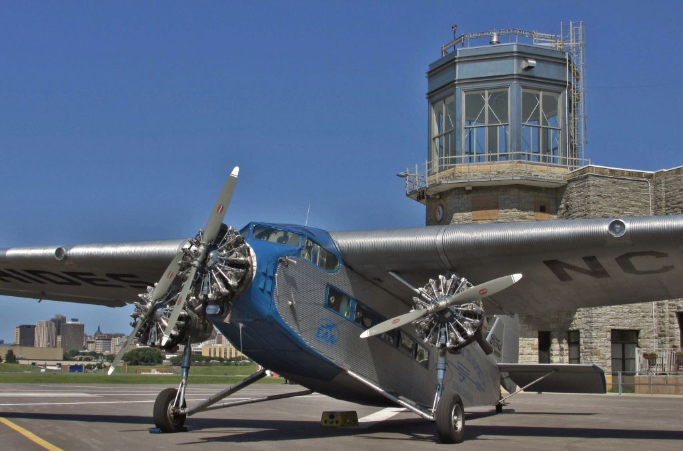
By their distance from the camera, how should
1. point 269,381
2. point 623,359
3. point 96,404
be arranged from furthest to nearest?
point 269,381 → point 623,359 → point 96,404

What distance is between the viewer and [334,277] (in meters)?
15.9

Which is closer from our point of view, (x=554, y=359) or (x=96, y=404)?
(x=96, y=404)

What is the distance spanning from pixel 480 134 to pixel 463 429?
30.3m

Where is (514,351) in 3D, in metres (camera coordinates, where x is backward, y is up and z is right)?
(-23.66, -3.77, 5.16)

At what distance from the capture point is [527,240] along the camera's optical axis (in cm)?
1517

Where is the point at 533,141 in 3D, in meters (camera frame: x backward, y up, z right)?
(-43.62, 4.64, 10.58)

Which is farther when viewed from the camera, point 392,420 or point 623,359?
point 623,359

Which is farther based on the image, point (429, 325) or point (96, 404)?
point (96, 404)

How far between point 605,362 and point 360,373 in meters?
27.9

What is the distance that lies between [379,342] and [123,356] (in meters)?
5.24

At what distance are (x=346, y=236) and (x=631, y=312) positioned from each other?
29656mm

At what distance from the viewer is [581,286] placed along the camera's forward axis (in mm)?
16859

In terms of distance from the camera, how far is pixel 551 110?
4406cm

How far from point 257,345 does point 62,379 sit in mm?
39876

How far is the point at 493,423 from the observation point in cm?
1984

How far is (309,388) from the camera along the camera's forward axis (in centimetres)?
1666

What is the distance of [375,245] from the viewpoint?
15961 mm

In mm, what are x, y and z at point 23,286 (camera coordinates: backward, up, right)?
(-22422, -1725, -9003)

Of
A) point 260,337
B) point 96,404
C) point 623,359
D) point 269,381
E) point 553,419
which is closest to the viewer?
point 260,337

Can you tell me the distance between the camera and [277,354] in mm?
15039

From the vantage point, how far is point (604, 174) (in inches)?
1639

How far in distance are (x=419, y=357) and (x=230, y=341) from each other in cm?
475
